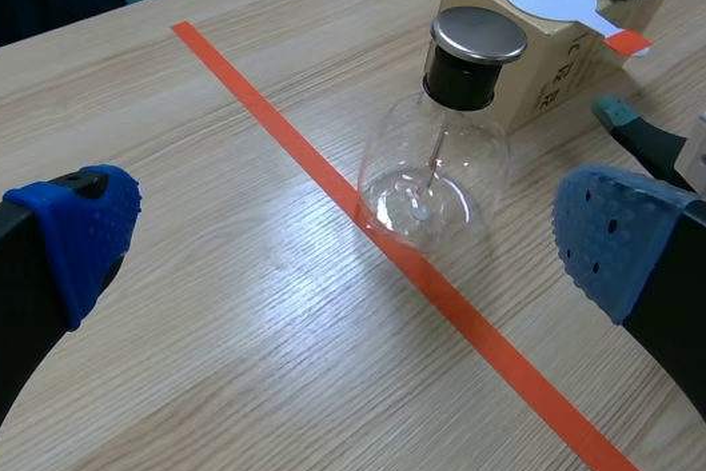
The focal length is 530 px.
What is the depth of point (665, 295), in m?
0.083
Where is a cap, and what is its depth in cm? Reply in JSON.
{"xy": [475, 39], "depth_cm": 26.7}
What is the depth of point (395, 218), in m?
0.350
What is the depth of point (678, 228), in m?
0.080
